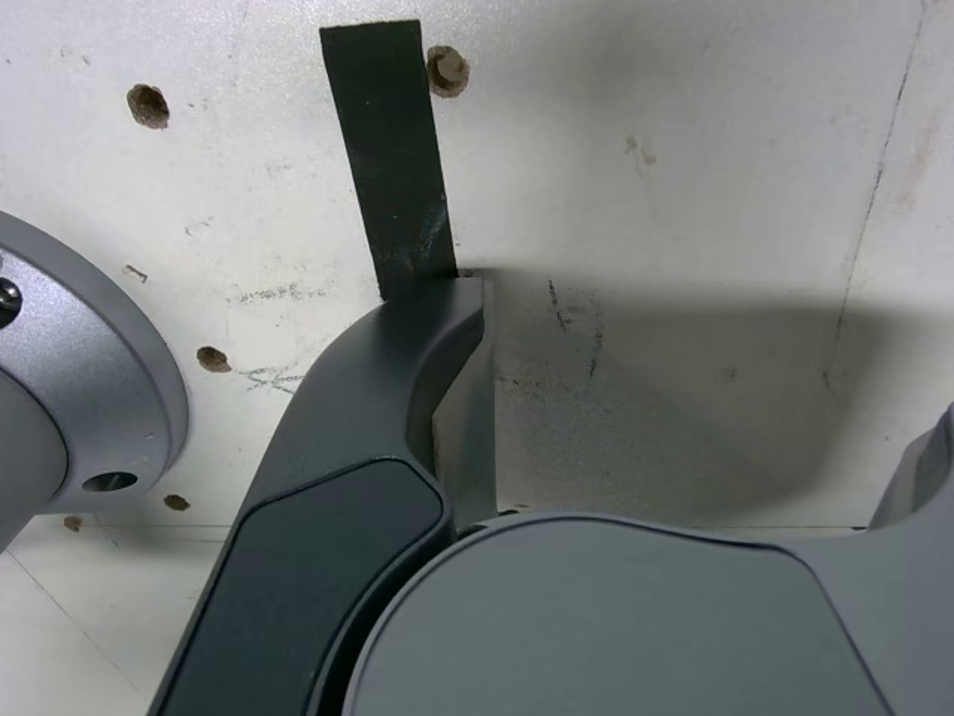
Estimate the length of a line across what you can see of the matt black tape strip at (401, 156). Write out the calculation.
True size ≈ 1.9 cm
Opposite edges: (350, 164), (438, 151)
Size in pixels = √((438 − 350)² + (164 − 151)²) = 89 px
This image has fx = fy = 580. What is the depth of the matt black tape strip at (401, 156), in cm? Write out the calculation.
Distance from the camera = focal length × true size / size in pixels = 580 × 1.9 / 89 = 12.4 cm
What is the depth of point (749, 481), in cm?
16.7
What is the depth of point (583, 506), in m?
0.178
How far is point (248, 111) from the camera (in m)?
0.116
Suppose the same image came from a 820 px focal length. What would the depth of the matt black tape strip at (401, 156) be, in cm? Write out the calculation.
Distance from the camera = focal length × true size / size in pixels = 820 × 1.9 / 89 = 17.5 cm
